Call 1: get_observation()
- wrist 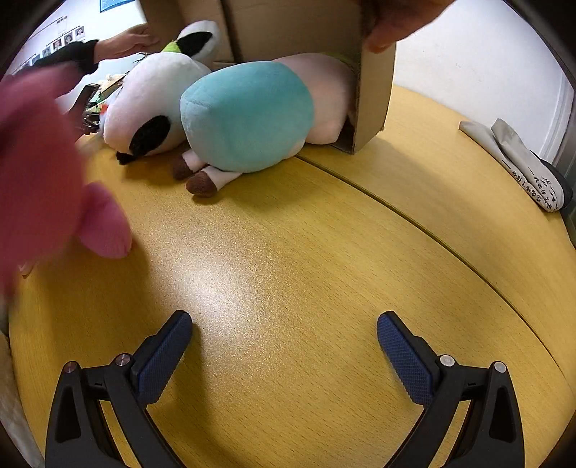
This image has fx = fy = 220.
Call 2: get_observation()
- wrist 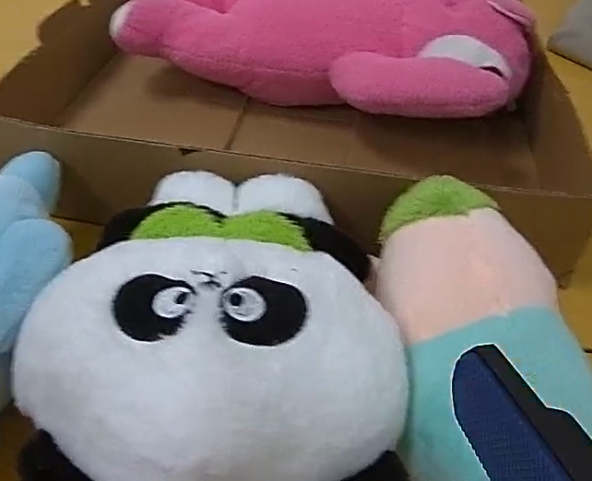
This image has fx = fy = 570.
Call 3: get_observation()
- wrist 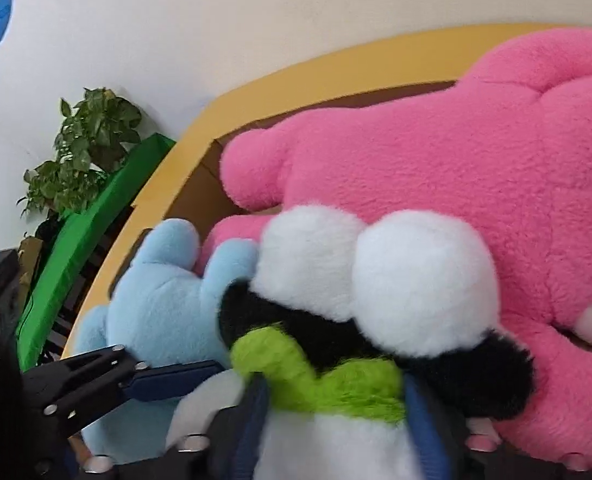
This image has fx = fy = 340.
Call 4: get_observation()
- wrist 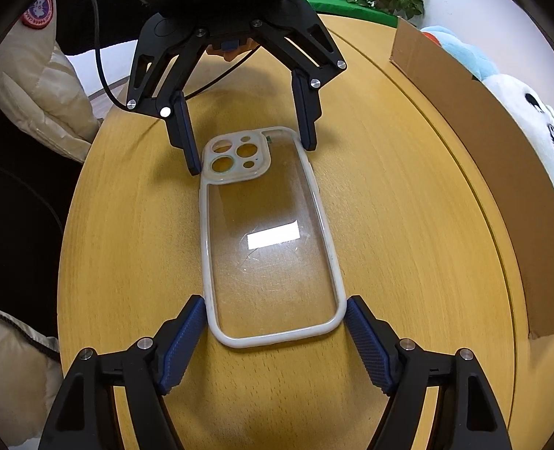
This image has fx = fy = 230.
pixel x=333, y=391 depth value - 0.102 m
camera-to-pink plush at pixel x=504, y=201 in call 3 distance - 0.109 m
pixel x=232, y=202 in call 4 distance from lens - 0.155 m
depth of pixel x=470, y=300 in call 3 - 0.083 m
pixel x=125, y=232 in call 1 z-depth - 0.128 m
